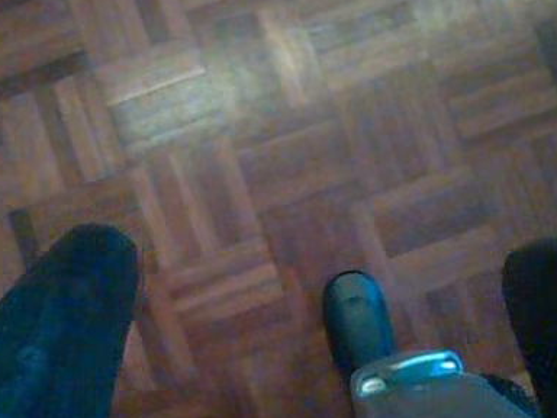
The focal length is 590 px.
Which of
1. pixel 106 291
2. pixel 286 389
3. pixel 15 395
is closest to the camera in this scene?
pixel 15 395

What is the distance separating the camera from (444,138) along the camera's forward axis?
2.180 ft

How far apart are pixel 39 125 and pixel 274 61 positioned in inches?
11.03

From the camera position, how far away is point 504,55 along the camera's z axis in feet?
2.187

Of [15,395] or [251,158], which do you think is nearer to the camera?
[15,395]

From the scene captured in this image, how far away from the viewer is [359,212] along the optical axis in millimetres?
662

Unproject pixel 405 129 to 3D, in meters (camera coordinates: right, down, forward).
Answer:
(0.143, -0.089, 0.665)

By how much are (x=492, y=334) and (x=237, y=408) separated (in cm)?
30.1

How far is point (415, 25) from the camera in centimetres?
66.8

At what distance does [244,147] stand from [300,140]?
65 millimetres

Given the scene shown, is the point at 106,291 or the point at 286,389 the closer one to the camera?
the point at 106,291

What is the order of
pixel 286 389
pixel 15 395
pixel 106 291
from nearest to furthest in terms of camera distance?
pixel 15 395 < pixel 106 291 < pixel 286 389

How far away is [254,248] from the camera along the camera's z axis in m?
0.662

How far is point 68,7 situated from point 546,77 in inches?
21.78

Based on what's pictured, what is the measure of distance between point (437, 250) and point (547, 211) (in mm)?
134

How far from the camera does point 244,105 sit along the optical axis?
2.196 feet

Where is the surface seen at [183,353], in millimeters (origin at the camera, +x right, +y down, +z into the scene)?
(-109, 164, 660)

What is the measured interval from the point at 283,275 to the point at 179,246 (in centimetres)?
12.3

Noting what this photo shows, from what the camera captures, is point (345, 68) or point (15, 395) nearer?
point (15, 395)

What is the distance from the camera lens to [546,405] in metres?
0.090

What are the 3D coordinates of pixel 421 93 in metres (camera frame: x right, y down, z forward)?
(0.161, -0.130, 0.664)

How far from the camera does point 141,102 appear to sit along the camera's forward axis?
0.674m

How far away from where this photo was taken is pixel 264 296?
25.97 inches
